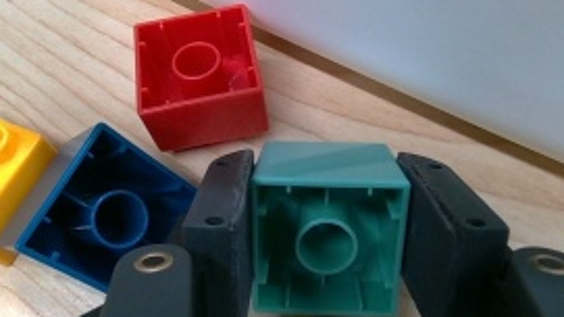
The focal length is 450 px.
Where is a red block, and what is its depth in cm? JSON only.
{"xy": [198, 78], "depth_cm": 11.6}
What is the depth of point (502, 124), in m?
0.110
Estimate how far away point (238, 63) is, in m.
0.131
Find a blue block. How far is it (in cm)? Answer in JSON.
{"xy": [107, 203], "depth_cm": 10.3}
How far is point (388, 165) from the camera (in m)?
0.090
